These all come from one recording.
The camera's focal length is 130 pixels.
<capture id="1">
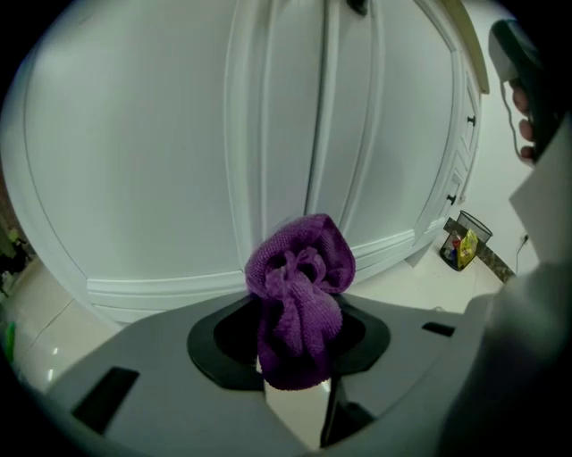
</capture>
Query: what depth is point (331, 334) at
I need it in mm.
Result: 67
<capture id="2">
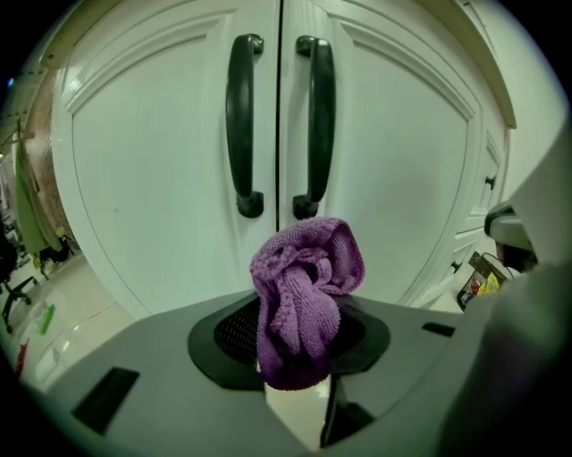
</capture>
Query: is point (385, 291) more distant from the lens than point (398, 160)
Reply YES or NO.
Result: YES.
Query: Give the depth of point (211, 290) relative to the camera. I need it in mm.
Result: 132
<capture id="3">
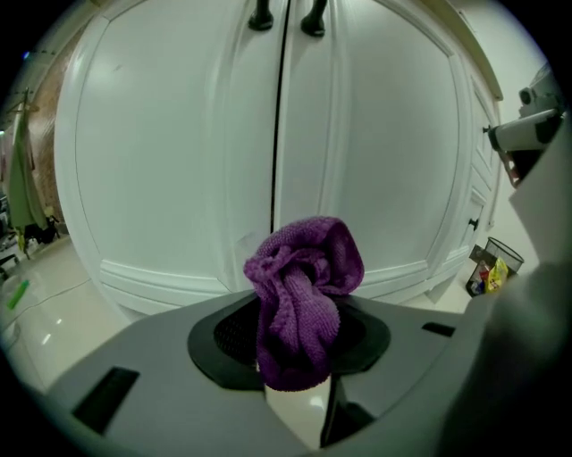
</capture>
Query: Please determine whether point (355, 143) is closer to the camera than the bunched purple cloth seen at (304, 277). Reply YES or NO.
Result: NO.
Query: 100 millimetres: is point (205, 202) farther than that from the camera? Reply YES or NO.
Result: YES.
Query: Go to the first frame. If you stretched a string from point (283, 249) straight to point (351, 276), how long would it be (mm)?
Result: 58
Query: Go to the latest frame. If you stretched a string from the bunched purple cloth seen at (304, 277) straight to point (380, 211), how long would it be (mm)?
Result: 270
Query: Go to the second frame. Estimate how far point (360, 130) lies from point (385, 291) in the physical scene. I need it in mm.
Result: 242
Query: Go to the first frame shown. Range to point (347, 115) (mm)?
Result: 72
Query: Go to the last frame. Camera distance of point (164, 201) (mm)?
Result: 221
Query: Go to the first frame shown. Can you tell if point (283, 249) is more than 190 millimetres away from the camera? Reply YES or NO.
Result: NO.
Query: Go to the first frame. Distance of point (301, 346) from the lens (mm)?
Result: 67
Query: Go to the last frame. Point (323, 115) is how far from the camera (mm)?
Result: 189
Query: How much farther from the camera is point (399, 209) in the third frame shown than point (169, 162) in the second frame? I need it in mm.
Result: 189
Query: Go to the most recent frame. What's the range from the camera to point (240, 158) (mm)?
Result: 209
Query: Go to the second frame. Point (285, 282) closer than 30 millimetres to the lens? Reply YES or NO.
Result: NO.
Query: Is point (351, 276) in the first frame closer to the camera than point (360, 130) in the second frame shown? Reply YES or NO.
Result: NO.
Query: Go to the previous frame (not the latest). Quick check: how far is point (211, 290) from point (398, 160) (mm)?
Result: 231
